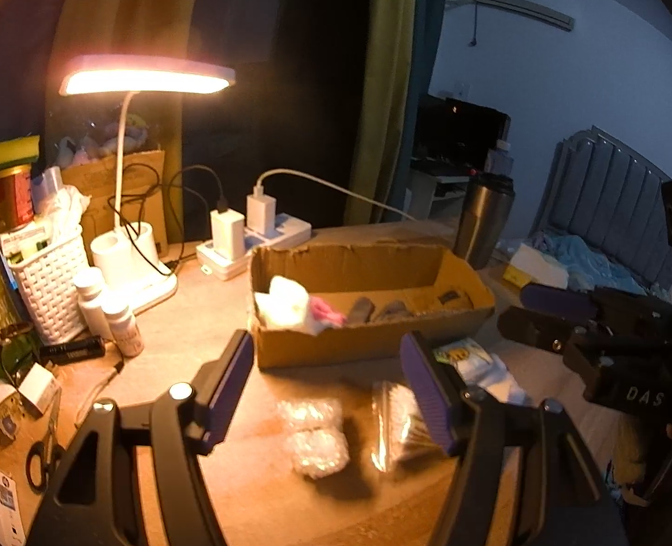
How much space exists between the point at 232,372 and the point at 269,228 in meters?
0.367

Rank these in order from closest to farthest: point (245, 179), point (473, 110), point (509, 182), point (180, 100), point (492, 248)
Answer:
point (180, 100) < point (509, 182) < point (492, 248) < point (245, 179) < point (473, 110)

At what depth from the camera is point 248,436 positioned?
0.198 m

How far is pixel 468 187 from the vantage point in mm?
430

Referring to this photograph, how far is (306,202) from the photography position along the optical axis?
1075 millimetres

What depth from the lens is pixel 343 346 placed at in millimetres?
252

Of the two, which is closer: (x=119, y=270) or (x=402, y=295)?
(x=119, y=270)

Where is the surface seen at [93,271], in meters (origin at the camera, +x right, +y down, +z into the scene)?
(-0.249, 0.001, 0.215)

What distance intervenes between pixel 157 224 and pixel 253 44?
2.335 feet

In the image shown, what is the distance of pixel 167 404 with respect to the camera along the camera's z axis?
66 mm

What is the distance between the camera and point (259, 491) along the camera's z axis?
159 mm

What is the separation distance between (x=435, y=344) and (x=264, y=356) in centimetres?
18.4

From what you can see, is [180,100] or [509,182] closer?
[180,100]

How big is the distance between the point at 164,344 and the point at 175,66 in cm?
26.4

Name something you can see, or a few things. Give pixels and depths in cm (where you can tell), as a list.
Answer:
- open cardboard box (365, 341): 25.5 cm
- lit desk lamp (142, 81): 14.0 cm
- white cloth (283, 306): 22.4 cm
- white basket (49, 281)
- white sock (481, 367): 25.8 cm
- pink plush toy (325, 313)

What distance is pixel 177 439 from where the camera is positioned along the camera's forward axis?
0.055 meters

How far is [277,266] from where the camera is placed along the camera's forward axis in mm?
328

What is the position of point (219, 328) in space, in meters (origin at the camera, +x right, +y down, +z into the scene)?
(-0.129, 0.063, 0.294)
